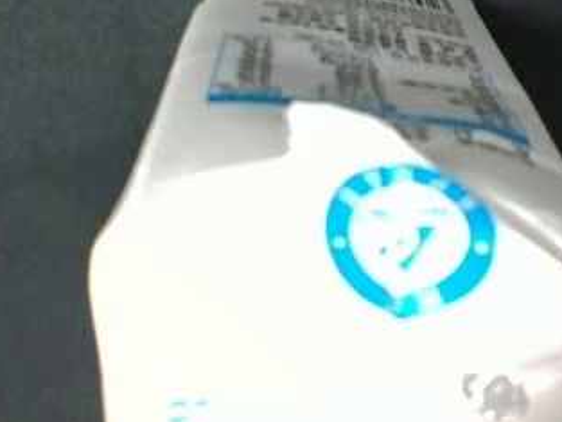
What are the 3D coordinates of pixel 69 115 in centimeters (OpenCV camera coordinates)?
(-3.6, -1.6, 18.6)

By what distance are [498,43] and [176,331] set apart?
10.6 centimetres

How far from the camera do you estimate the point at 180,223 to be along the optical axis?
0.088m

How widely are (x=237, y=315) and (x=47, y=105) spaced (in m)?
0.106

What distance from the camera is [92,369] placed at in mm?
206

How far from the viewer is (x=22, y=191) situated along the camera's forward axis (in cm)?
19.2

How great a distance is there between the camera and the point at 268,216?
0.087m

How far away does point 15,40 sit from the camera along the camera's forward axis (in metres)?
0.180

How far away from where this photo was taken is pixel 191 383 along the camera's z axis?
90 mm

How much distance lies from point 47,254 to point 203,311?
11.4 centimetres

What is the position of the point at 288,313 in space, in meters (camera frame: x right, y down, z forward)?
(0.001, 0.008, 0.089)

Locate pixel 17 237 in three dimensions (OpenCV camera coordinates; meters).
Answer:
(-0.046, 0.005, 0.196)

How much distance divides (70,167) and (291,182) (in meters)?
0.108

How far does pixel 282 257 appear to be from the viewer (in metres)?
0.088

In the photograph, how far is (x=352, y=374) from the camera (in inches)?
3.55

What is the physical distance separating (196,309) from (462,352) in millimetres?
22

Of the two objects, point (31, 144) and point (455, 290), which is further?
point (31, 144)

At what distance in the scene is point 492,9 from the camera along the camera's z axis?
17.5 cm
